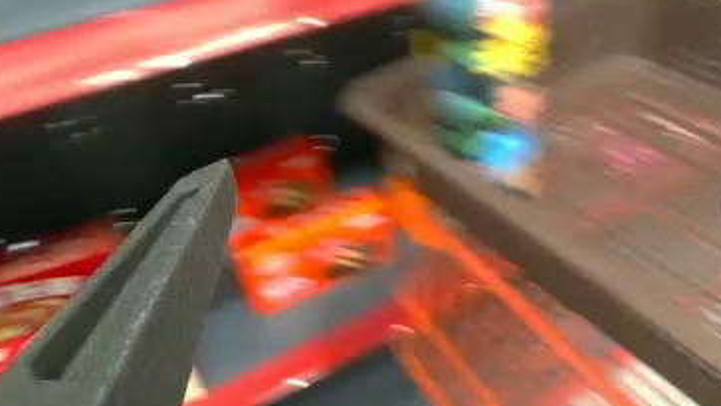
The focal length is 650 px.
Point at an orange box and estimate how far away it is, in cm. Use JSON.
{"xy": [298, 254], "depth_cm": 66.9}
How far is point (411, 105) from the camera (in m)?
0.532
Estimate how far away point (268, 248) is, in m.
0.651
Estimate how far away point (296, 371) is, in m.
0.631
